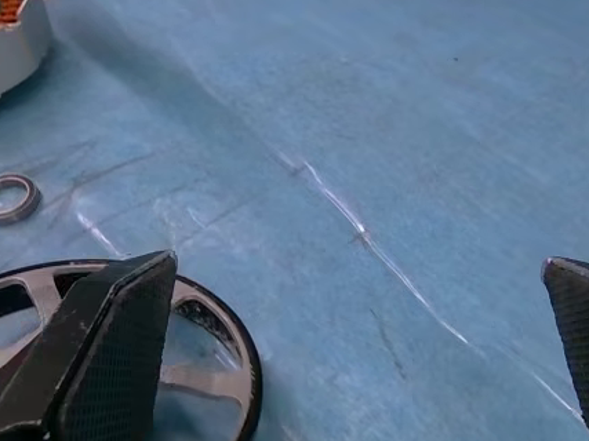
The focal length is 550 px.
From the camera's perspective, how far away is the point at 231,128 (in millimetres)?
217

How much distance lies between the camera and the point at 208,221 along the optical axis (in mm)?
186

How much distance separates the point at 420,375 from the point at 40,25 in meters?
0.202

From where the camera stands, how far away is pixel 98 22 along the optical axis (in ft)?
0.868

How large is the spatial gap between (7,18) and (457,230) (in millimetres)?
193

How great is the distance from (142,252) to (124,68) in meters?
0.105

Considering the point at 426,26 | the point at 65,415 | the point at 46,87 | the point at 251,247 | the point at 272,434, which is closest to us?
the point at 65,415

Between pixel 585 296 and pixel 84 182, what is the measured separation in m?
0.164

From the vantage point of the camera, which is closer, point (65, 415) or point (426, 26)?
point (65, 415)

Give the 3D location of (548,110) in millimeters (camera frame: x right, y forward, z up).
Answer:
(110, 234, 48)

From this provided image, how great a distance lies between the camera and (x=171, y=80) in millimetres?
236

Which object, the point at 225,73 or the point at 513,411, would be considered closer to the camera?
the point at 513,411

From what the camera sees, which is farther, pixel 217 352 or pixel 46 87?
pixel 46 87

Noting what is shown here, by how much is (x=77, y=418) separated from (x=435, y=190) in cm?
16.0

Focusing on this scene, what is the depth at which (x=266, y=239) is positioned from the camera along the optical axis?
18.2 centimetres

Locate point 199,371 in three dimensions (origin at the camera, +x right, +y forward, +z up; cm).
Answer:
(-2.5, 14.5, -4.0)

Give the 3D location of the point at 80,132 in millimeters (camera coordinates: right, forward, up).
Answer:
(-83, 212, 34)

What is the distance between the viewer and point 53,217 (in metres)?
0.184

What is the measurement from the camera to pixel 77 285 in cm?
7.8

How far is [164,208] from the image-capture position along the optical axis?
0.188 metres

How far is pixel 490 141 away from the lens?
0.720ft

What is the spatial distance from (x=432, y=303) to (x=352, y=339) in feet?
0.094

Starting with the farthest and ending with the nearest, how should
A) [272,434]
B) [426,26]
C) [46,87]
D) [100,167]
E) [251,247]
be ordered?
1. [426,26]
2. [46,87]
3. [100,167]
4. [251,247]
5. [272,434]
